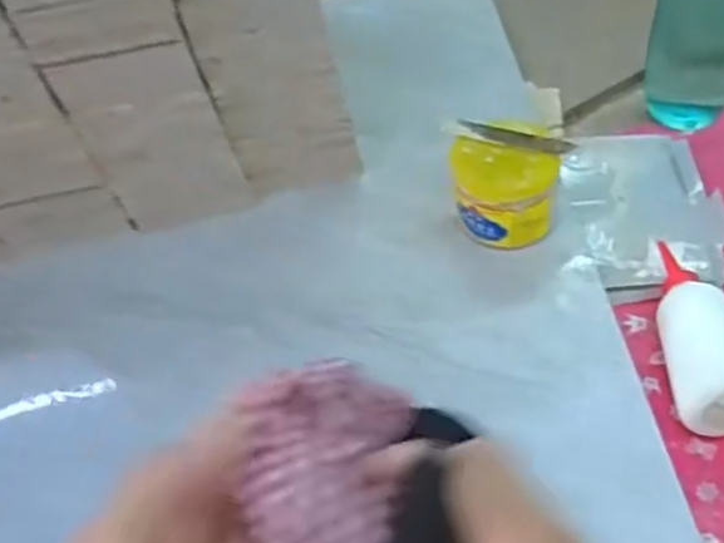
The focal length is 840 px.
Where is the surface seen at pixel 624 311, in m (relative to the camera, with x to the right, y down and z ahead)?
(0.194, 0.030, 0.595)

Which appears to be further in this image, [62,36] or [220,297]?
[220,297]

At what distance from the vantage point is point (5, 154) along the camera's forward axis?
628mm

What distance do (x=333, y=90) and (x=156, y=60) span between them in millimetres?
118

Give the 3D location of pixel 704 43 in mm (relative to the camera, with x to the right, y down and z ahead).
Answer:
(275, -184, 641)

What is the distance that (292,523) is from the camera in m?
0.278

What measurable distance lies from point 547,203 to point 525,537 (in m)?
0.356

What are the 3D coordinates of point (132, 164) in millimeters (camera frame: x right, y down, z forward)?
(-160, -76, 658)

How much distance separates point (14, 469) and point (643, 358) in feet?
1.398

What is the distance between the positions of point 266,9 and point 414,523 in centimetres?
39.1

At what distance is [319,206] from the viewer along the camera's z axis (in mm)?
681

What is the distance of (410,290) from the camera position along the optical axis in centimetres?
61.7

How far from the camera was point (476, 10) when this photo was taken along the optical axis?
811mm

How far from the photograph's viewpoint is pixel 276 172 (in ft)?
2.243

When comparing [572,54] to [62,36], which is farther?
[572,54]

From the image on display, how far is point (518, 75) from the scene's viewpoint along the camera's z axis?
0.744 metres

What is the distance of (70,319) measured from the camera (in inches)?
26.06

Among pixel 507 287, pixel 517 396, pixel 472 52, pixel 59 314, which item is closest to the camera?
pixel 517 396

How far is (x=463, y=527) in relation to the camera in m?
0.282

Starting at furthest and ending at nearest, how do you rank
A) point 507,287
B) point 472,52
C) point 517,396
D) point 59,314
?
point 472,52 → point 59,314 → point 507,287 → point 517,396

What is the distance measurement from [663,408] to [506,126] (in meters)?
0.228

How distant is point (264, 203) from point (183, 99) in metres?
0.106
